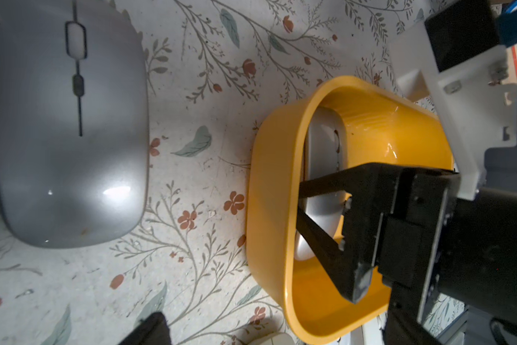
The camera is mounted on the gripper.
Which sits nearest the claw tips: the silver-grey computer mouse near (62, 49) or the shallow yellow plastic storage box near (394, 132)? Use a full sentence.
From the fingertips, the nearer of the silver-grey computer mouse near (62, 49) and the shallow yellow plastic storage box near (394, 132) is the silver-grey computer mouse.

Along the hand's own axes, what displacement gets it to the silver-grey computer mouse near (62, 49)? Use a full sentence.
It's 8.9 cm left, 8.8 cm up and 5.4 cm forward in the gripper's frame.

